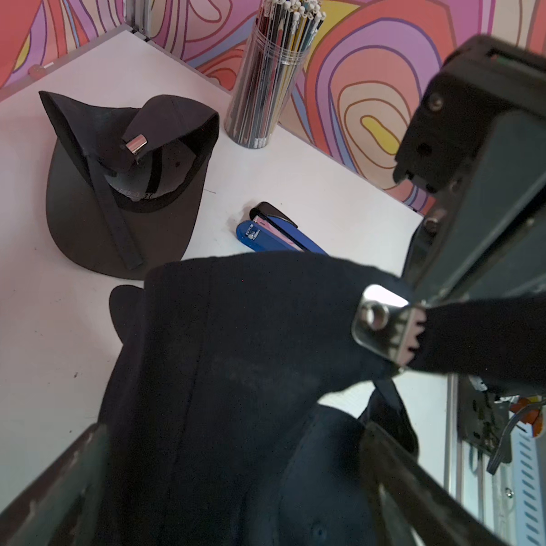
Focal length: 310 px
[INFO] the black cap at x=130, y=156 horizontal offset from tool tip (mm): 113 left
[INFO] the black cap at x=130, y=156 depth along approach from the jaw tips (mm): 298
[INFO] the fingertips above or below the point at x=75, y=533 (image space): above
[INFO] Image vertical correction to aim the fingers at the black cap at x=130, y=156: up
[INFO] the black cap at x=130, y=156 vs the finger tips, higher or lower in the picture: higher
